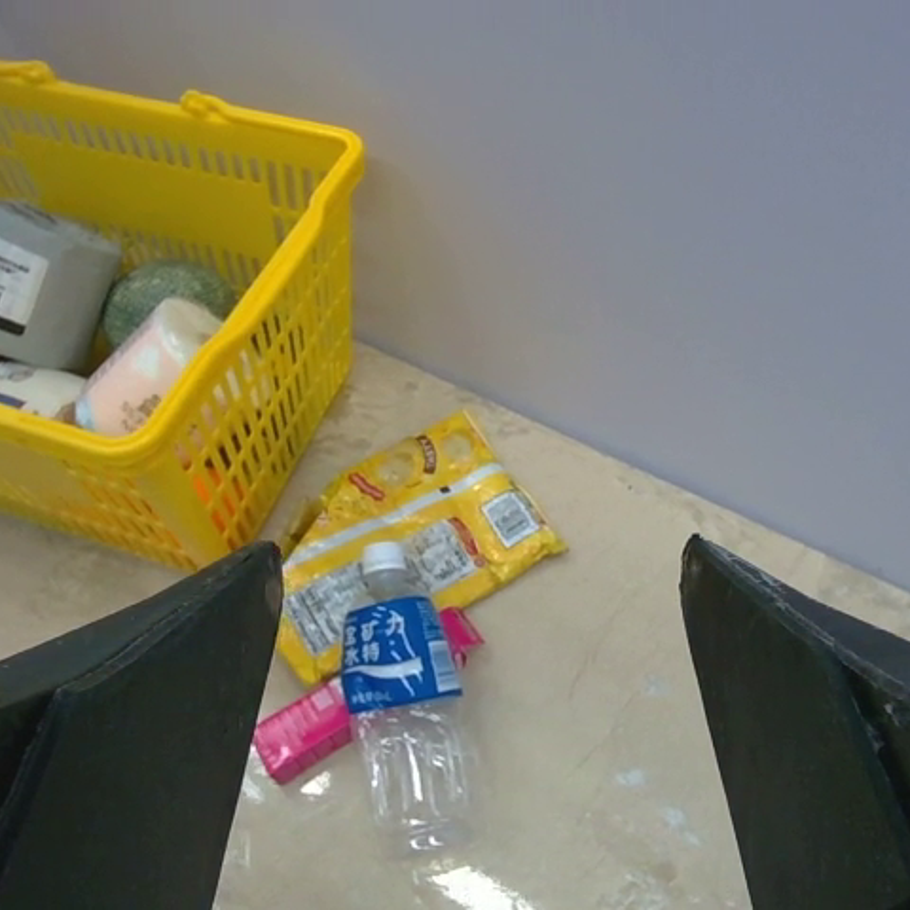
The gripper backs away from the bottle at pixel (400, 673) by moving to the right.
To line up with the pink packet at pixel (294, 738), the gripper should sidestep left.
